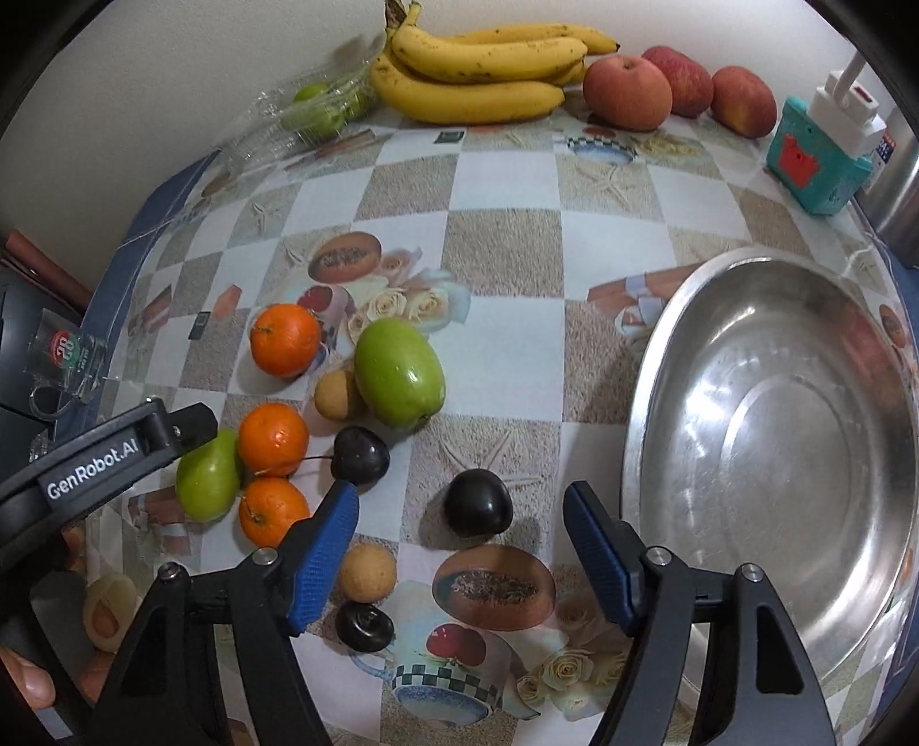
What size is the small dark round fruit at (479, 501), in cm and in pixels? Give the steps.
True size ≈ 2.5 cm
Opposite edges: (444, 506), (510, 498)
Size in pixels = √((510 - 444)² + (506 - 498)²) = 66 px
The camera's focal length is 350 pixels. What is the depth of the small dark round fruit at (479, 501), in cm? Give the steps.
Depth = focal length · true size / size in pixels = 350 · 2.5 / 66 = 13.3 cm
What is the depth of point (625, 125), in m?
0.19
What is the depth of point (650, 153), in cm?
18.1
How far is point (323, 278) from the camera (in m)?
0.20
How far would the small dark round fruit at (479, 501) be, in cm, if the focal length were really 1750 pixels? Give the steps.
Depth = focal length · true size / size in pixels = 1750 · 2.5 / 66 = 66.3 cm
